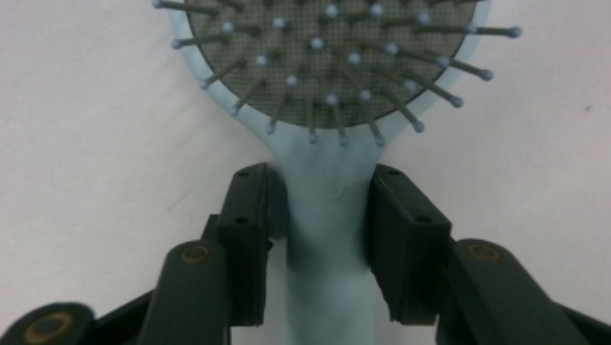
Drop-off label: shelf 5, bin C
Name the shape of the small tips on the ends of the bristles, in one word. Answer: Round
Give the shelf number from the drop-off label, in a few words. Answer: Shelf 5
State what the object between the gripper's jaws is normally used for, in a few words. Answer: Brushing hair
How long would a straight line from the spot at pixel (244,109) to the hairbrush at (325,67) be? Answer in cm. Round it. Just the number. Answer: 2
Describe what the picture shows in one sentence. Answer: A black robotic gripper holds the handle of a pale blue hairbrush with ball-tipped bristles over a plain whitish surface.
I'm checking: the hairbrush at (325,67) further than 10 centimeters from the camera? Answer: No.
